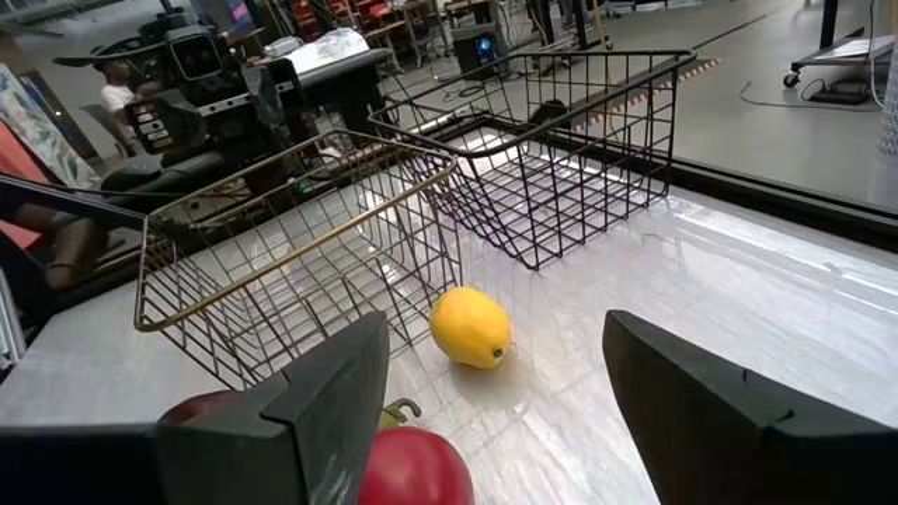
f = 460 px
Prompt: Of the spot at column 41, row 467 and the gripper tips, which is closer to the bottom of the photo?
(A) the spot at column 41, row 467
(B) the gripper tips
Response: A

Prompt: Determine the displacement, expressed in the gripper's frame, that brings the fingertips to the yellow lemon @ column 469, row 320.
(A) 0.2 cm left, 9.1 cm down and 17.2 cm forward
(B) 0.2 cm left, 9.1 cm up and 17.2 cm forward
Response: A

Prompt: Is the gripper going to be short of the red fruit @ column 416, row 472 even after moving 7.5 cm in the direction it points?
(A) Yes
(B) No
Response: B

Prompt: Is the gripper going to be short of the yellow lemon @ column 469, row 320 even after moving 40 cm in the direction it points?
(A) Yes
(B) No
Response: B

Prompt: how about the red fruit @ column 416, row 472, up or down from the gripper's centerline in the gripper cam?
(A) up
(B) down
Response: B

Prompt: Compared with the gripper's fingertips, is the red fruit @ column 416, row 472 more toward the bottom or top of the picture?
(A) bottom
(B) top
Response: A

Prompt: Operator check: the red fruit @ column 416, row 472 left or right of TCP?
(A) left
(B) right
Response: A

